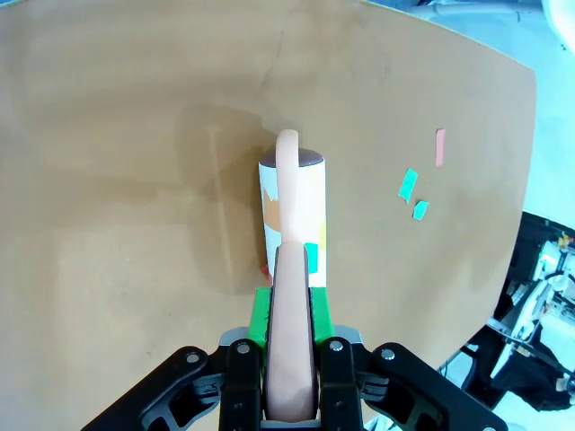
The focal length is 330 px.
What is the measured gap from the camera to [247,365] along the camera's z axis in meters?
0.095

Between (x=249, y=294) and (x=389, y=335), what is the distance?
23.4cm

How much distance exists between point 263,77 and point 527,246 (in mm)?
1606

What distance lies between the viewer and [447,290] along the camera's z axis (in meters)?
0.447

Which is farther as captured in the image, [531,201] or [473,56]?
[531,201]

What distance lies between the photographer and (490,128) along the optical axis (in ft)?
1.261

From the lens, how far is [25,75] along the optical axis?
121 millimetres

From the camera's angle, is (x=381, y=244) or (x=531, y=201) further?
(x=531, y=201)

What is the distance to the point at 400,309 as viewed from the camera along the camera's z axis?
0.379m

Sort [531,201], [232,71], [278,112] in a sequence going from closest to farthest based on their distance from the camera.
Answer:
[232,71], [278,112], [531,201]

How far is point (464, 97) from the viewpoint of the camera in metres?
0.326

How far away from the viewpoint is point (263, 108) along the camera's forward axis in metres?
0.204

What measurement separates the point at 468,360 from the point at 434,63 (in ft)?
8.399

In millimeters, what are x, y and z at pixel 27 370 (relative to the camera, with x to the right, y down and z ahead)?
(-184, 107, 161)

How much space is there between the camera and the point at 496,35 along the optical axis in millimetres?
898

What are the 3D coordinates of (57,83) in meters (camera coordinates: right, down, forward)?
(-0.123, -0.074, 0.134)

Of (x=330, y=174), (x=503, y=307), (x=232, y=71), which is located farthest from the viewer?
(x=503, y=307)

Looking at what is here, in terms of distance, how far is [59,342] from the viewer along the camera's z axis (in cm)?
17.2

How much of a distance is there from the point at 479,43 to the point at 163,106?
0.385 metres

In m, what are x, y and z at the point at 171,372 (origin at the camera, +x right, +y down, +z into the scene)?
(-0.036, 0.048, 0.091)

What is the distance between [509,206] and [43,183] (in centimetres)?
66.7

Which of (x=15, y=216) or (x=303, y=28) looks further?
(x=303, y=28)

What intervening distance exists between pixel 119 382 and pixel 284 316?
174 millimetres
